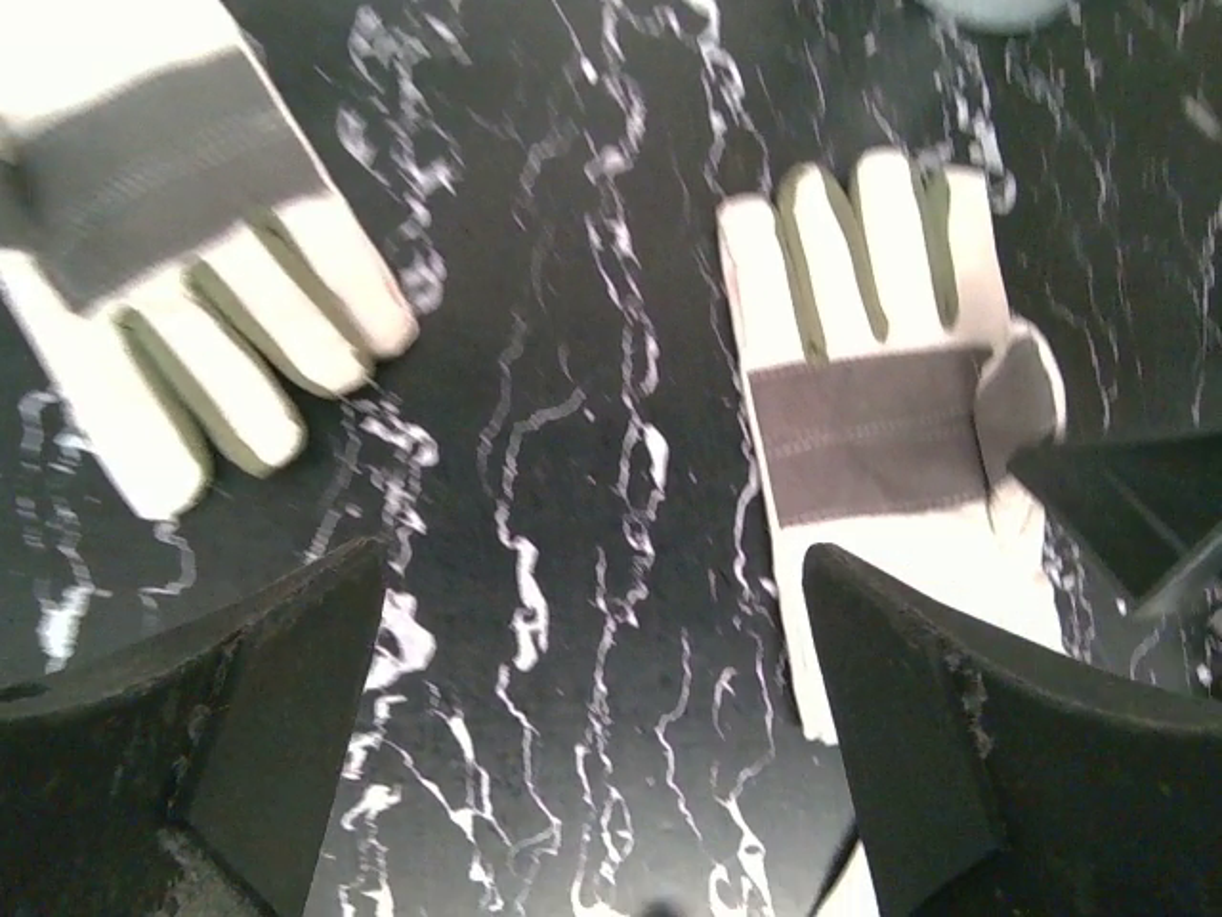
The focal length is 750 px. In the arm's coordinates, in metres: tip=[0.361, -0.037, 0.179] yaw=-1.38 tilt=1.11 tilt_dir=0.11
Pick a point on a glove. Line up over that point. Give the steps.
Glove: at (898, 383)
Spot straight below the gripper: (533, 602)
Gap right in the image ≈ 0.161 m
Gap up in the image ≈ 0.098 m
Image right, in the arm's axes = (cos(yaw), sin(yaw)) = (cos(-1.38), sin(-1.38)) = (0.190, -0.982)
Image up, in the arm's axes = (-sin(yaw), cos(yaw)) = (0.982, 0.190)
Move = gap right × image right + gap up × image up = 0.161 × (0.190, -0.982) + 0.098 × (0.982, 0.190) = (0.127, -0.139) m
Goal = tip + move = (0.361, -0.037) + (0.127, -0.139) = (0.488, -0.176) m
Distance to move = √(0.127² + (-0.139)²) = 0.188 m
Lined up already (within 0.02 m)? 0.188 ≥ 0.02, so no
